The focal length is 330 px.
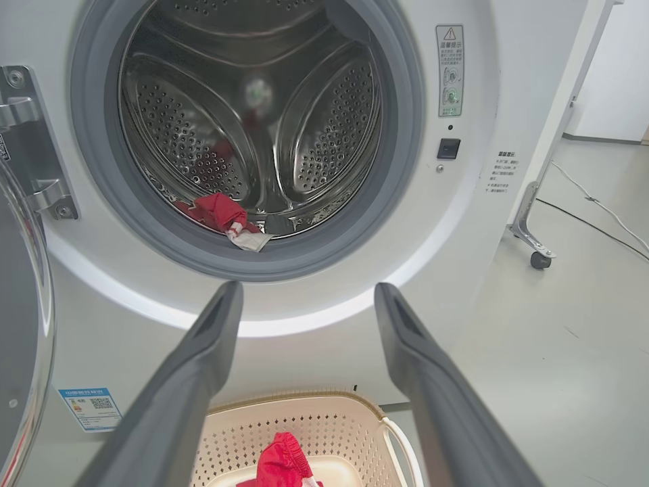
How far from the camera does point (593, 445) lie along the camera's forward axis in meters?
0.528

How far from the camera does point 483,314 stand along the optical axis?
76.0 cm

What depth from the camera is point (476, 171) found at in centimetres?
32.2

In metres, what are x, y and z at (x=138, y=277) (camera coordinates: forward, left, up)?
(0.336, 0.193, -0.036)

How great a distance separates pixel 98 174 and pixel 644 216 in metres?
1.773

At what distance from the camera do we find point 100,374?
1.269 ft

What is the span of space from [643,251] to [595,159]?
108.2 centimetres

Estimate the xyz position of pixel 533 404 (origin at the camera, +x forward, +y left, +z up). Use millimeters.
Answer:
(580, -363, -281)

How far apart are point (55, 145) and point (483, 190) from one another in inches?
15.11

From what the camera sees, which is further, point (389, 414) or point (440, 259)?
point (389, 414)

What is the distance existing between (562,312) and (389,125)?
743 millimetres

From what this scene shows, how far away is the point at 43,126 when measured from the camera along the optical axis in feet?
0.790

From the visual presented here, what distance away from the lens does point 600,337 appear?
72.7 cm

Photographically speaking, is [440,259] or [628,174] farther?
[628,174]

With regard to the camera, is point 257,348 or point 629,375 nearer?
point 257,348

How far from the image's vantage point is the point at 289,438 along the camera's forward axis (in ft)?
1.281

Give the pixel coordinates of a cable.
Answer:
(625, 243)

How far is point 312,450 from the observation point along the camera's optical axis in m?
0.456
